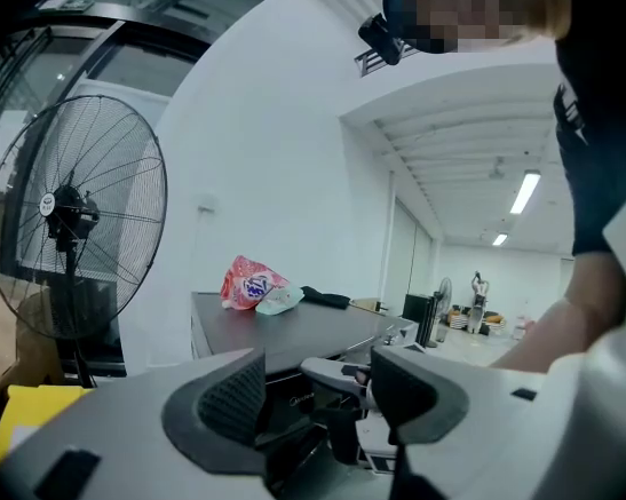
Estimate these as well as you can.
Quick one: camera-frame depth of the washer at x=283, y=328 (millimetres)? Roughly 383 millimetres from the viewpoint.
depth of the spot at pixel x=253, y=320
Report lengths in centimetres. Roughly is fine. About 40 centimetres.
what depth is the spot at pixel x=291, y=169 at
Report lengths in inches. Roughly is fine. About 45 inches.
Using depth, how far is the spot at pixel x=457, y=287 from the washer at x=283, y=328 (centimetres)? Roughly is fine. My estimate is 570 centimetres.
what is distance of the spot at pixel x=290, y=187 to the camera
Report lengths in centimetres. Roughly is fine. Depth: 115 centimetres.
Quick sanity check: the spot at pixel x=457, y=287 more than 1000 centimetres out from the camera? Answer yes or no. no
